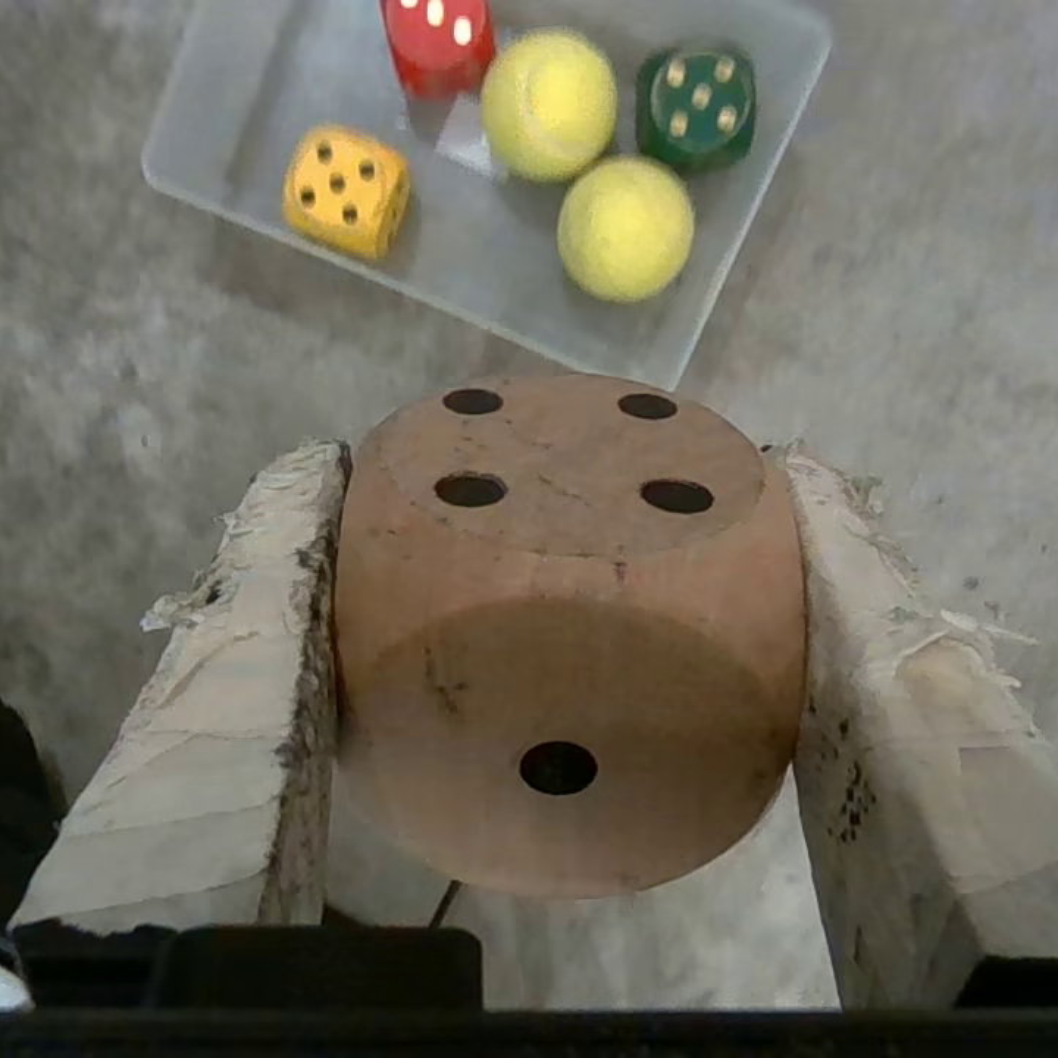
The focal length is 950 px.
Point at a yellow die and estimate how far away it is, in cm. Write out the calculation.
Location: (347, 174)
Endpoints: (290, 167), (405, 213)
Size in pixels = sqrt((405 - 290)^2 + (213 - 167)^2) = 124 px
True size: about 5.7 cm
Depth = focal length * true size / size in pixels = 950 * 5.7 / 124 = 43.7 cm
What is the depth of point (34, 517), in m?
0.528
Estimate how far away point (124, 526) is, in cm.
52.6
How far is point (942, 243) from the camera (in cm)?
47.7
